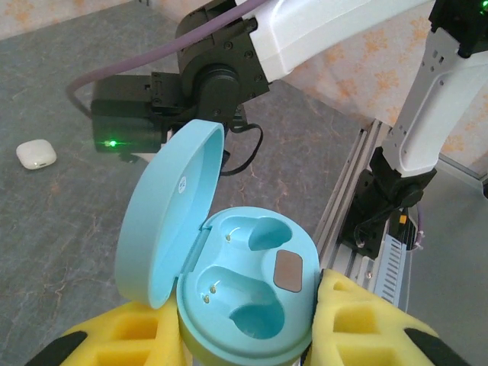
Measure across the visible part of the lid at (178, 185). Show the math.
Real size: about 4.9 cm
Edges: (129, 298), (206, 121)
Size in pixels = sqrt((206 - 129)^2 + (298 - 121)^2) = 193 px
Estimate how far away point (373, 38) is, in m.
0.659
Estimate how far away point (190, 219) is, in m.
0.099
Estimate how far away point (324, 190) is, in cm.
56.2
